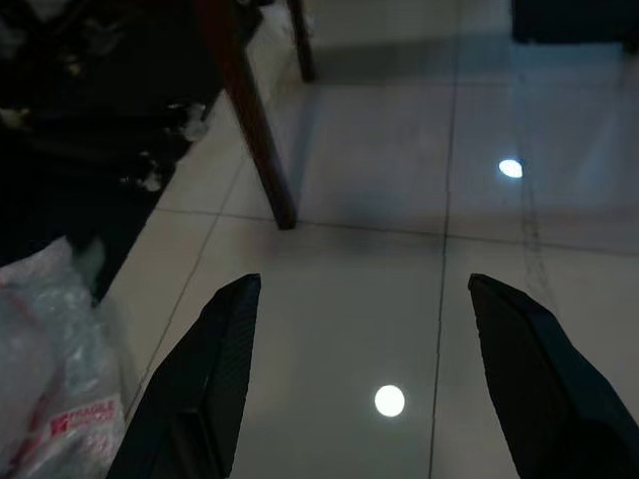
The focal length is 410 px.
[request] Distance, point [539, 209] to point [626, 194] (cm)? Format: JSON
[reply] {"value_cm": 18.4}
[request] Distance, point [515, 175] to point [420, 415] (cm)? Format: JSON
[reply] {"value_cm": 57.9}
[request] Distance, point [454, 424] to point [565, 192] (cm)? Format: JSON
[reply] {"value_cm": 55.9}
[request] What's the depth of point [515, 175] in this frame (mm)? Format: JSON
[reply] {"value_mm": 932}
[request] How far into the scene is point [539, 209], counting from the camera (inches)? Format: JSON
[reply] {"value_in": 34.4}
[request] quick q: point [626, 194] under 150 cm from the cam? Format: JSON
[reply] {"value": true}
